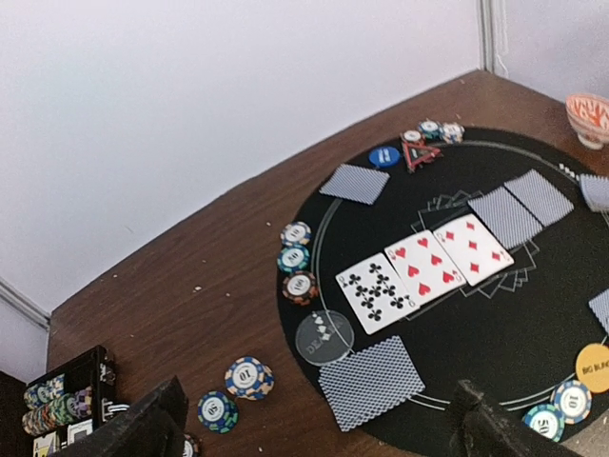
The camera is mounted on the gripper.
jaw tips to the card @ (423, 266) forward along the approach axis (millimetres)	236
the blue disc @ (385, 156) horizontal side vs hand	right
the card @ (423, 266) L/R of the jaws	right
end effector advance needed to reach the blue disc @ (385, 156) (millimetres)	427
